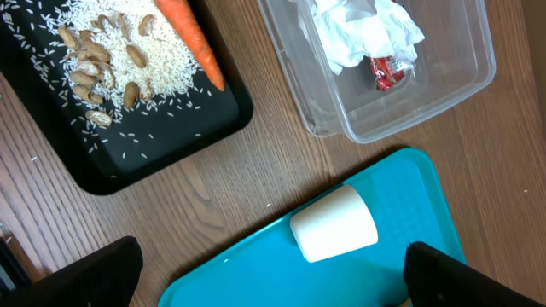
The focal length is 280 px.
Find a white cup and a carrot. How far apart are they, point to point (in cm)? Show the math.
White cup: at (333, 226), depth ≈ 31.9 cm
Carrot: at (181, 18), depth ≈ 27.3 cm
Gap in the image plane ≈ 27.1 cm
Depth gap = 31.9 − 27.3 = 4.6 cm
Total distance = √(gap in the image plane² + depth gap²) = √(27.1² + 4.6²) = 27.5 cm
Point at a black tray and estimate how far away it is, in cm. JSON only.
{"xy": [186, 132], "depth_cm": 31.7}
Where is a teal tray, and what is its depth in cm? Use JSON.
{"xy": [260, 274], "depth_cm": 36.0}
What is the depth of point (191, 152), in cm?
31.8
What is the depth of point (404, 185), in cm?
40.1
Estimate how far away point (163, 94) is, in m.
0.303
